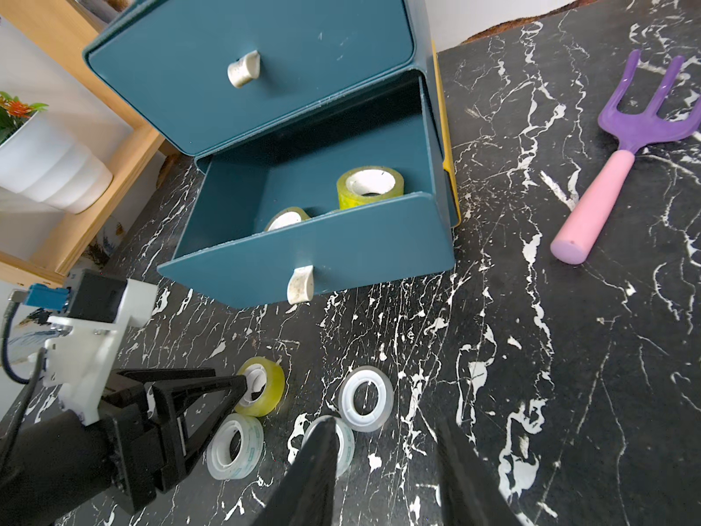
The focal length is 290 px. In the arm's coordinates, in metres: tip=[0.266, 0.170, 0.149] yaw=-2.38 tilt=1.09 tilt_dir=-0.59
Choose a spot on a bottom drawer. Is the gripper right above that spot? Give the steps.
Bottom drawer: pixel (343, 246)
Spot straight below the gripper: (464, 458)
Error right in the image ≈ -0.031 m
Error up in the image ≈ 0.086 m
Image right, in the arm's axes = (cos(yaw), sin(yaw)) = (cos(-2.38), sin(-2.38)) = (-0.724, -0.690)
Image up, in the arm's axes = (-sin(yaw), cos(yaw)) = (0.690, -0.724)
Move = error right * image right + error up * image up = -0.031 * (-0.724, -0.690) + 0.086 * (0.690, -0.724) = (0.082, -0.041) m
Target = tip + move = (0.266, 0.170) + (0.082, -0.041) = (0.348, 0.129) m
Distance to move = sqrt(0.082^2 + (-0.041)^2) = 0.092 m
Lined up (within 0.02 m)? 0.092 >= 0.02, so no
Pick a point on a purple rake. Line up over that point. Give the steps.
Purple rake: pixel (647, 129)
Spot straight below the gripper: (464, 458)
Error right in the image ≈ 0.189 m
Error up in the image ≈ 0.224 m
Image right, in the arm's axes = (cos(yaw), sin(yaw)) = (cos(-2.38), sin(-2.38)) = (-0.724, -0.690)
Image up, in the arm's axes = (-sin(yaw), cos(yaw)) = (0.690, -0.724)
Move = error right * image right + error up * image up = 0.189 * (-0.724, -0.690) + 0.224 * (0.690, -0.724) = (0.018, -0.293) m
Target = tip + move = (0.266, 0.170) + (0.018, -0.293) = (0.284, -0.123) m
Distance to move = sqrt(0.018^2 + (-0.293)^2) = 0.294 m
Lined up before moving (within 0.02 m)? 0.294 >= 0.02, so no
